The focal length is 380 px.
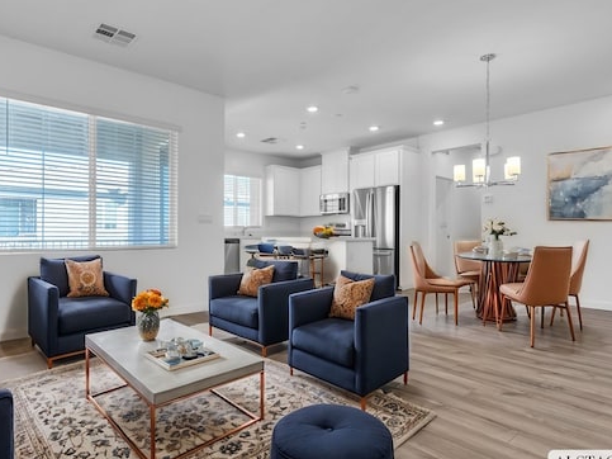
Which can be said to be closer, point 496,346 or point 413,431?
point 413,431

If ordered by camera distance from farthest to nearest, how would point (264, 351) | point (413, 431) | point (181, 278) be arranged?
point (181, 278), point (264, 351), point (413, 431)

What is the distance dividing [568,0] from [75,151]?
4671mm

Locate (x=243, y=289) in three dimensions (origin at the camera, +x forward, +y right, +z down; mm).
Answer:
(3822, -641, 612)

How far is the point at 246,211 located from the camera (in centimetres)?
838

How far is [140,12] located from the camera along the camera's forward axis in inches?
122

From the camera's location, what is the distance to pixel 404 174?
7.06 meters

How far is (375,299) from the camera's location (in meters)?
2.99

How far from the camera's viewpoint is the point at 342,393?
8.59 feet

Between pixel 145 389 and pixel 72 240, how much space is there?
2.87 metres

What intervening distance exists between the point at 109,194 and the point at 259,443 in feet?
11.1

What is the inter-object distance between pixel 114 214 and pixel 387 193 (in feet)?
15.6

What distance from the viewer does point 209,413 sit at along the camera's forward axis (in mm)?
2235

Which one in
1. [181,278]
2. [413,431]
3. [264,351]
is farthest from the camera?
[181,278]

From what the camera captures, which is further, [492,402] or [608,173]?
[608,173]

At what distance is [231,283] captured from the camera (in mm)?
3921

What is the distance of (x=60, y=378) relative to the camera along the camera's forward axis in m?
2.62

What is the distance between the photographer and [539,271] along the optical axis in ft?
12.8

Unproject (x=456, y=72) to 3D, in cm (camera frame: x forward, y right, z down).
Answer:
(451, 168, -177)

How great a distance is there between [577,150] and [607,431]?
15.0 ft

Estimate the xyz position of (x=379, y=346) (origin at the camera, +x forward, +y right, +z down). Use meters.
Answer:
(2.45, 0.45, 0.74)

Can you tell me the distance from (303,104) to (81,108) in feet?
9.48
